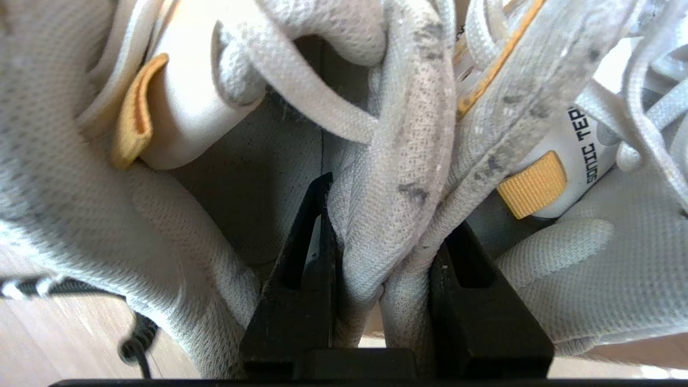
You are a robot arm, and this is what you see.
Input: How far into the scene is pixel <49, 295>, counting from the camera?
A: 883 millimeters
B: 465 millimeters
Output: B: 465 millimeters
